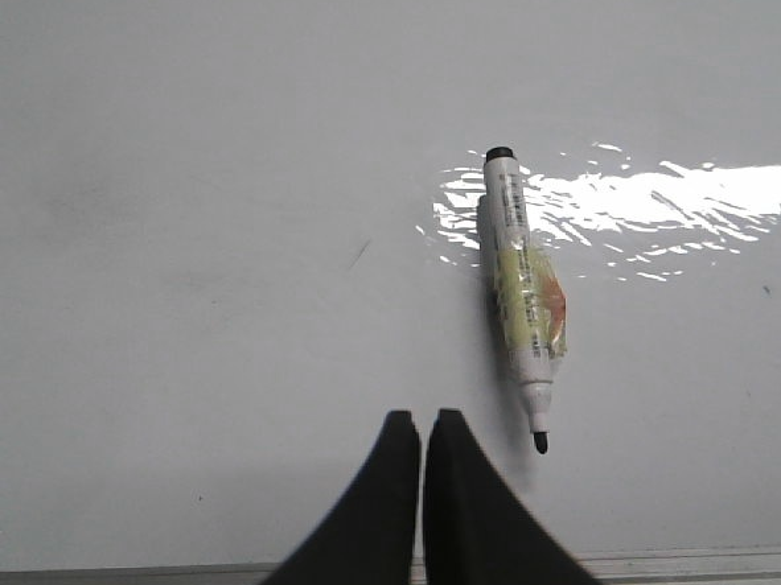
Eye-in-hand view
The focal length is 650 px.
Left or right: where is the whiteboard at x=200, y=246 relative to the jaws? Left
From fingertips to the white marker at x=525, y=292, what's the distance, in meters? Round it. About 0.15 meters
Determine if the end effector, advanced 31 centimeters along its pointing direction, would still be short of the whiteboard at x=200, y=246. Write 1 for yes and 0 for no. 0
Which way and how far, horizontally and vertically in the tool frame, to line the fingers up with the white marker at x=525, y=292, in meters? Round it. Right by 0.04 meters; down by 0.03 meters
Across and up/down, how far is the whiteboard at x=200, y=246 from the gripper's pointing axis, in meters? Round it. Left by 0.10 meters; down by 0.02 meters
